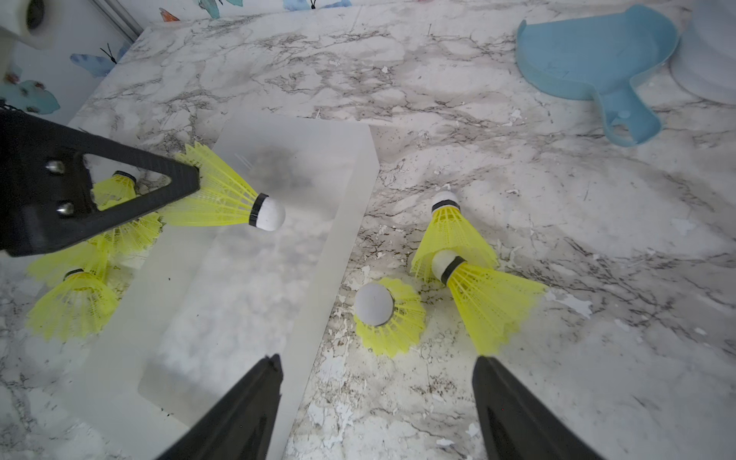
The displacement taking the neon yellow-green plastic shuttlecock @ (75, 309) to the blue dustpan @ (586, 58), expressed in the camera's left/right, up/down and forward/back, is 21.9 inches right, 10.0 inches up and 0.1 inches back.
For the pinched shuttlecock @ (389, 310) to get to the blue dustpan, it must be dragged across the image to the right.
the depth move for the pinched shuttlecock @ (389, 310) to reach the blue dustpan, relative to the camera, is farther
The answer for where the pinched shuttlecock @ (389, 310) is vertically in the image relative to the blue dustpan is down.
